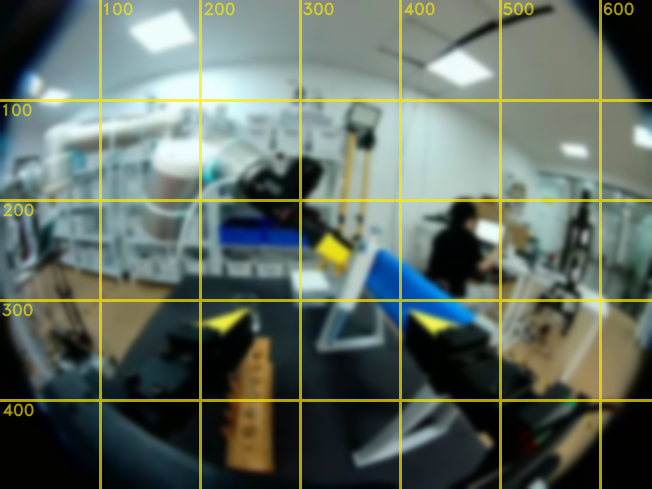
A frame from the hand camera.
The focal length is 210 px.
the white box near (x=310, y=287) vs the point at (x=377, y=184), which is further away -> the point at (x=377, y=184)
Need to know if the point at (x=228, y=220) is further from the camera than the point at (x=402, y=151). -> no
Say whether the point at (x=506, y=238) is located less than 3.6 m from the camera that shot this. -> yes
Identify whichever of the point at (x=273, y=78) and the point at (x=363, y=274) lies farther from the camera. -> the point at (x=273, y=78)
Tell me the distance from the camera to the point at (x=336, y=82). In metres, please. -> 2.09 m
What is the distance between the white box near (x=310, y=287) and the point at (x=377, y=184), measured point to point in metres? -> 2.16 m
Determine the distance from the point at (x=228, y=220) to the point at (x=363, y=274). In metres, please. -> 2.10 m
